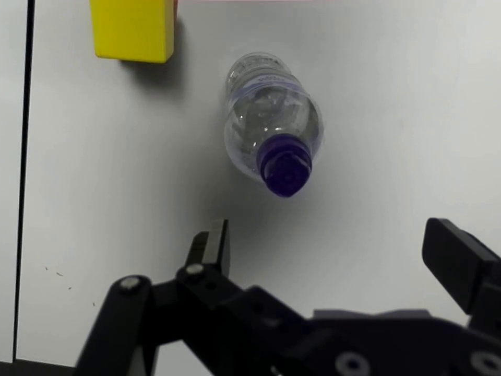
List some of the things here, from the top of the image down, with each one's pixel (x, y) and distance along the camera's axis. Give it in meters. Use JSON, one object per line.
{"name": "yellow box", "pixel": [136, 30], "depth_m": 0.247}
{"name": "clear plastic bottle", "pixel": [274, 129], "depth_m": 0.230}

